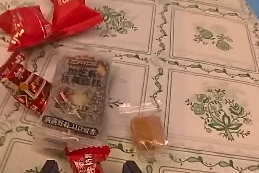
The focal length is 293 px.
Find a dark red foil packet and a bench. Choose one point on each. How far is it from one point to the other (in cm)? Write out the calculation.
Dark red foil packet: at (24, 83), depth ≈ 19.8 cm
Bench: at (216, 15), depth ≈ 28.0 cm
Difference across the image ≈ 19.4 cm
Depth difference = 28.0 - 19.8 = 8.2 cm
Total distance = √(difference across the image² + depth difference²) = √(19.4² + 8.2²) = 21.1 cm
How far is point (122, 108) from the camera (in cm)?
21.1
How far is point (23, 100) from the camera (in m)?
0.201
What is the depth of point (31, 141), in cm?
19.6
